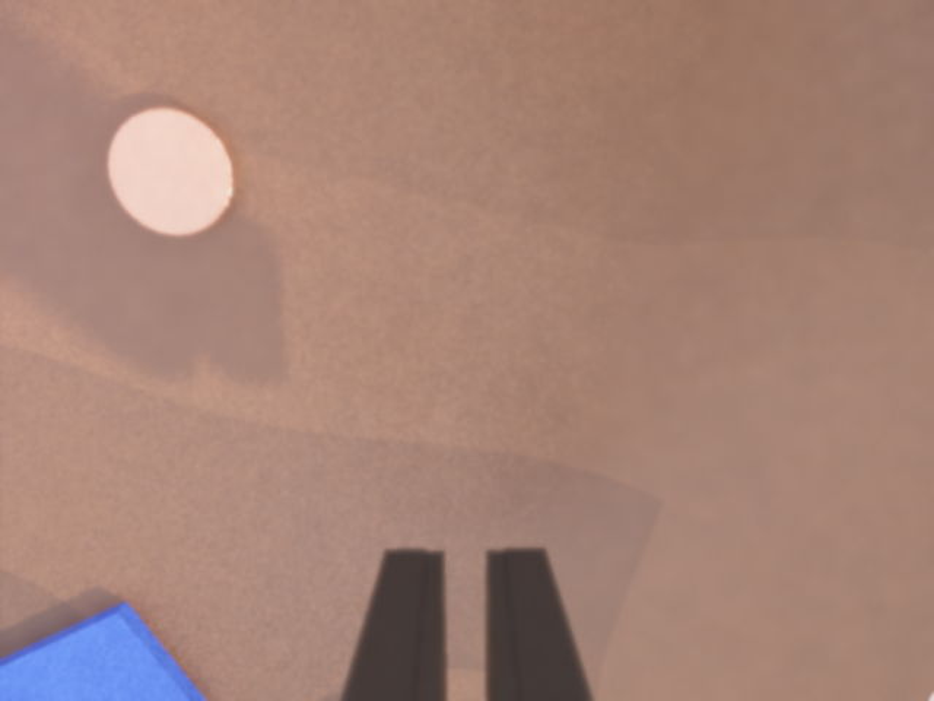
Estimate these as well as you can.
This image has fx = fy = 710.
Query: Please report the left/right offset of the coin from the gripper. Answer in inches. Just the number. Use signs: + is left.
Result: 1.7
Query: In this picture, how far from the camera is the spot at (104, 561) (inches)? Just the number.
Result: 5.0
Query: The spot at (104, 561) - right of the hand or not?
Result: no
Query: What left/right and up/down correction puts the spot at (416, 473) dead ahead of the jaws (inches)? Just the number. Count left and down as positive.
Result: 0.3, -0.3
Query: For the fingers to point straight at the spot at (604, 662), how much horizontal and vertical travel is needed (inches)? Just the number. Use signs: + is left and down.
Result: -1.0, 1.3
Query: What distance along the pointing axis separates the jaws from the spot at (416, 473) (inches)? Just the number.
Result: 1.2
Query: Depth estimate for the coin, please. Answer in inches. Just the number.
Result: 4.1
